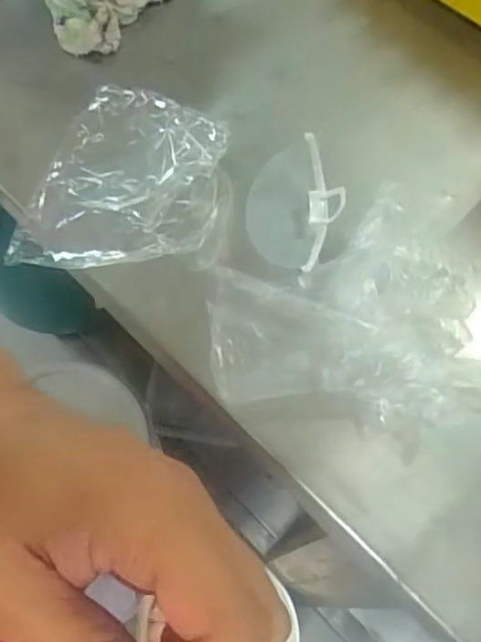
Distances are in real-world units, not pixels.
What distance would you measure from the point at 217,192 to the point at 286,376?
195mm

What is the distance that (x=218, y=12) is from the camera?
30.49 inches

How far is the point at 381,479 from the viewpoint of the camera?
51.8cm

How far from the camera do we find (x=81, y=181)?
0.60 meters

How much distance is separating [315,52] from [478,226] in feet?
0.92

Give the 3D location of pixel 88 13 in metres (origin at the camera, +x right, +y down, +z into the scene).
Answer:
(-0.173, -0.339, 0.692)

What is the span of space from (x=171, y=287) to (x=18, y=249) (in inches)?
6.06

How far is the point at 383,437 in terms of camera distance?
21.18 inches

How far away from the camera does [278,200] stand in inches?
24.96

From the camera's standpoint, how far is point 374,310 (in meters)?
0.53

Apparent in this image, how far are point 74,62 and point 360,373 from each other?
0.48 metres

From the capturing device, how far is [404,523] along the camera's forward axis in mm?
508

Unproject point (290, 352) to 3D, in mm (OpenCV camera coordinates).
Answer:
(38, 29, 526)

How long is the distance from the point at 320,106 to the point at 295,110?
0.03m

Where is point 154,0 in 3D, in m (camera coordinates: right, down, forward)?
(-0.106, -0.373, 0.741)

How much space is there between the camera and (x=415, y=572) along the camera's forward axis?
49.6cm

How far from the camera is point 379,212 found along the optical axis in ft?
1.81

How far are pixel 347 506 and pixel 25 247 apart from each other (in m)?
0.37
